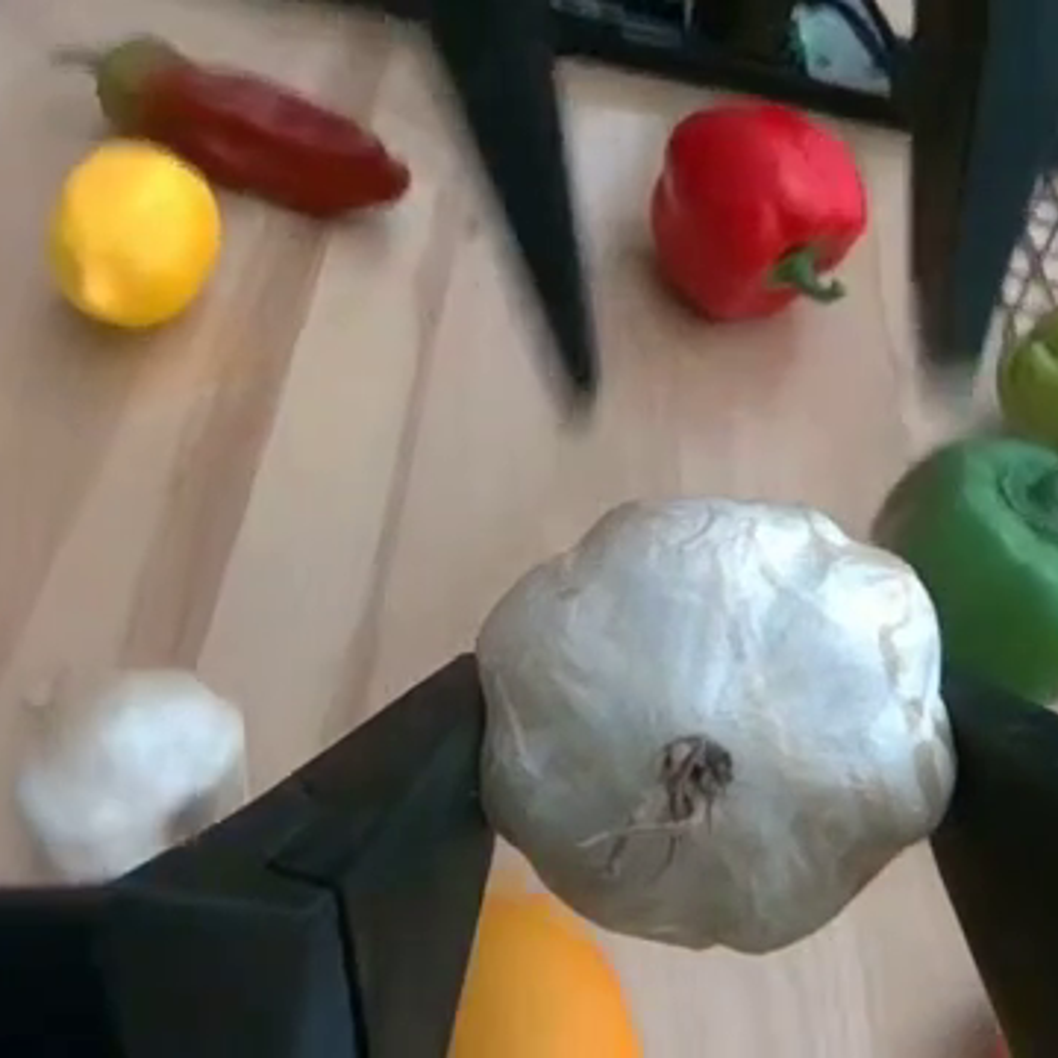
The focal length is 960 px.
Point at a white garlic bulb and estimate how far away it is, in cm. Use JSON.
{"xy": [715, 715], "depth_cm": 8.4}
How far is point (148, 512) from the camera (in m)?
0.285
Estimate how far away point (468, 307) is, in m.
0.367
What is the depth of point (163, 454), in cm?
29.8
